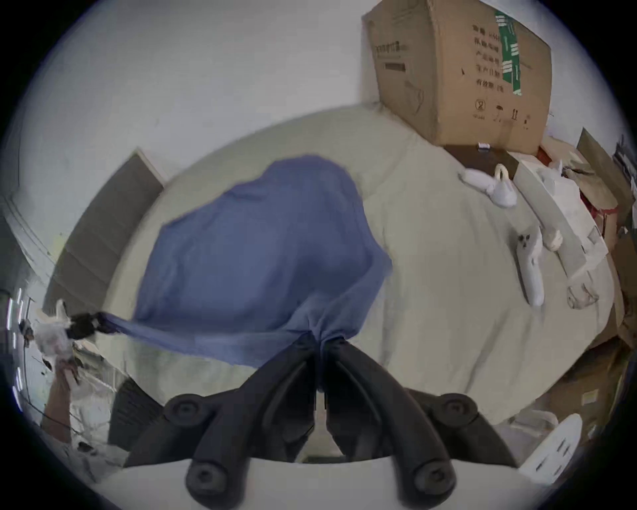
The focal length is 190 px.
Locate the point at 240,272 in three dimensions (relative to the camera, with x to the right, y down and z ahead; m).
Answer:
(-0.143, 0.032, 0.325)

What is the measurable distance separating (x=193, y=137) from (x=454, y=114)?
128.8 cm

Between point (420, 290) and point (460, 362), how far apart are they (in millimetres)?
115

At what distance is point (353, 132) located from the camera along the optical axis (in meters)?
0.540

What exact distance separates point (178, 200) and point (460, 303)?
0.991 m

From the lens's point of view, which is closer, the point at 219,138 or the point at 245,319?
the point at 245,319

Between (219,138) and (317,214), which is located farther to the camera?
(219,138)

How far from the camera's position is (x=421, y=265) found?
25.0 centimetres

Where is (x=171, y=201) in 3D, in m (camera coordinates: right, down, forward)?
(-0.721, -0.263, 0.716)

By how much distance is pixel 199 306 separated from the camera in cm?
31.2

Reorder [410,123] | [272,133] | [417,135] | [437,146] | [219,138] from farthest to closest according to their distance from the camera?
[219,138]
[272,133]
[410,123]
[417,135]
[437,146]

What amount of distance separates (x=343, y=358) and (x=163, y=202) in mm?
1151

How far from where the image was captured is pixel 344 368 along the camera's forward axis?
7.0 cm

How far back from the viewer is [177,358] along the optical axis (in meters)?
0.267

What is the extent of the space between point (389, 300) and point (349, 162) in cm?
35.1

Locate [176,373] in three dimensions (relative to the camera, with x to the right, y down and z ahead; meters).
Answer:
(-0.273, 0.229, 0.248)

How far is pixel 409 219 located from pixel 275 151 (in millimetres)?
533

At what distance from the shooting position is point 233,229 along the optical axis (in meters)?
0.395

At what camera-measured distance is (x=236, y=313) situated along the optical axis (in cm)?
28.2

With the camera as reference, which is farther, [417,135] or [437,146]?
[417,135]

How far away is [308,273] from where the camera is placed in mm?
287

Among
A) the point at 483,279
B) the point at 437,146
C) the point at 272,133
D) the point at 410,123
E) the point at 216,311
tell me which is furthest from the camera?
the point at 272,133

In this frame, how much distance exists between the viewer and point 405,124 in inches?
20.39
